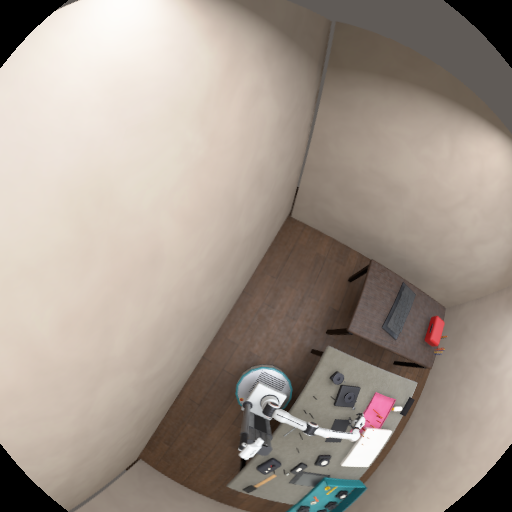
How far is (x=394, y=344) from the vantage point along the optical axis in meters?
1.473

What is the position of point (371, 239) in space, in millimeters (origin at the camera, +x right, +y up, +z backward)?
(1566, 224, -2261)

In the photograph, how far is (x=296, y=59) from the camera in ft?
1.976

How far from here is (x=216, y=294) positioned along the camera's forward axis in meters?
1.454

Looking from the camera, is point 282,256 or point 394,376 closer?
point 394,376

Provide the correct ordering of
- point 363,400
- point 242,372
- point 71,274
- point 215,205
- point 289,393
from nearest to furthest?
1. point 71,274
2. point 215,205
3. point 363,400
4. point 289,393
5. point 242,372

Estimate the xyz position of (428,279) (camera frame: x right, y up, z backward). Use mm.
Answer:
(2636, -359, -2065)

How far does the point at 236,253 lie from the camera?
142.4 cm

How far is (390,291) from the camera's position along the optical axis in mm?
1693

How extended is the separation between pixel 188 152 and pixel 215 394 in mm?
2510

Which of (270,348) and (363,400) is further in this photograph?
(270,348)

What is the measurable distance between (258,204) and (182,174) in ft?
2.810

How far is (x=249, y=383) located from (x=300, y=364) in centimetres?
69.6

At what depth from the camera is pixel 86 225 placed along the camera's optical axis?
11.59 inches

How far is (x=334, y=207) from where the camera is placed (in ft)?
7.237

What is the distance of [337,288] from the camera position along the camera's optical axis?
2445mm

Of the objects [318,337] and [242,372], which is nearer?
[242,372]

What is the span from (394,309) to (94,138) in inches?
93.37

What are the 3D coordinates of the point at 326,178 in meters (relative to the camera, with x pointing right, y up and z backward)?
(0.781, 0.858, -1.901)

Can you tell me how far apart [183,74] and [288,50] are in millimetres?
650

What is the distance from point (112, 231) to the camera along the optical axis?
14.72 inches

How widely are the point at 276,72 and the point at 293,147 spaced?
33.24 inches

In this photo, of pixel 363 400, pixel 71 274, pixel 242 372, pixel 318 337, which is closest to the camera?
pixel 71 274
